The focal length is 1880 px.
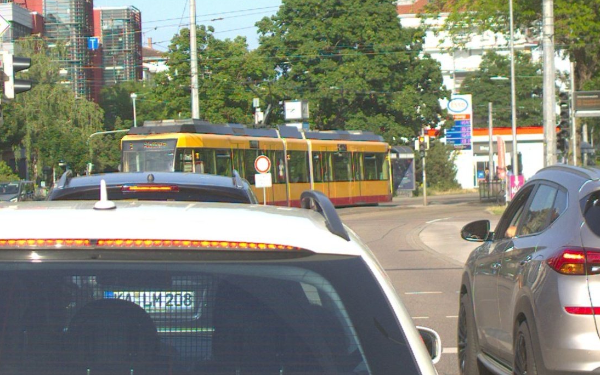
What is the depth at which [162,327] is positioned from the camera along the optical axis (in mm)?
3574

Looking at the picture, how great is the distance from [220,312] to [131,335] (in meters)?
0.18

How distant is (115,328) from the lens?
362 centimetres

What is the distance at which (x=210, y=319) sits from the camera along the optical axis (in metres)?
3.53

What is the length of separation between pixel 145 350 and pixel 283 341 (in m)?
0.26

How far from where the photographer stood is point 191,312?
144 inches

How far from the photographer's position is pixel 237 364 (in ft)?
11.8

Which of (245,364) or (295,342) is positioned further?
(295,342)

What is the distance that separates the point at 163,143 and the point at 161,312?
57.5 m

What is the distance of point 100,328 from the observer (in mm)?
3622

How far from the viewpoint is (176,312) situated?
364 centimetres

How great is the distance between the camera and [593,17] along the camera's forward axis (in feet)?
224

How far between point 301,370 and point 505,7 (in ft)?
216

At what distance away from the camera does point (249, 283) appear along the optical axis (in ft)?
12.2

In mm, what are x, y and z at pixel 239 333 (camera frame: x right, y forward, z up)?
(-115, 3557, -275)

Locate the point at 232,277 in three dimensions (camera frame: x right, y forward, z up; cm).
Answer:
(-14, 378, -18)

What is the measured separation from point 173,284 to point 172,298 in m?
0.03

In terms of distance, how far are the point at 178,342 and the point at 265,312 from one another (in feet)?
0.67

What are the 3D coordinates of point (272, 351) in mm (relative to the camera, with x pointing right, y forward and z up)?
(-52, 3525, -305)
